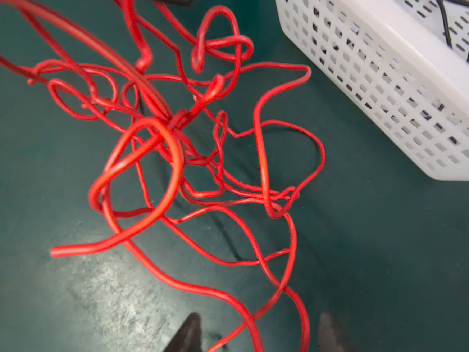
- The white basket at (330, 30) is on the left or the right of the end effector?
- Right
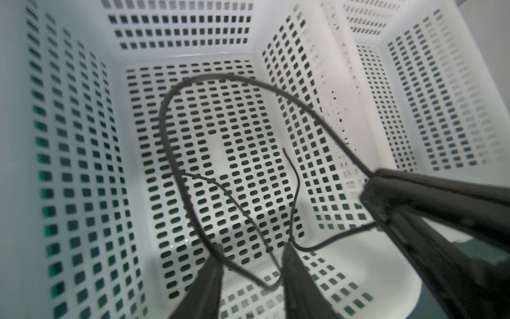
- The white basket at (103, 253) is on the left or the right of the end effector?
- Left
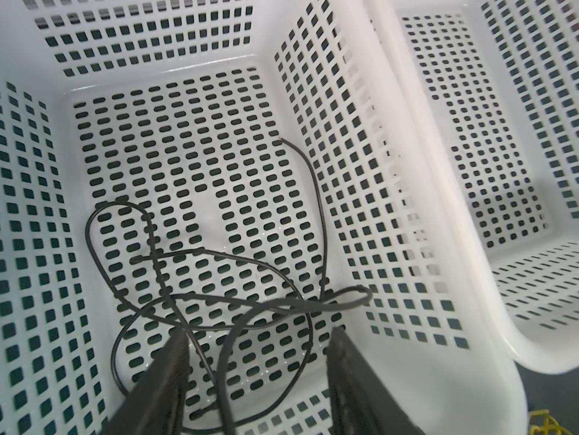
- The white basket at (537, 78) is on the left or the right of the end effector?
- Right
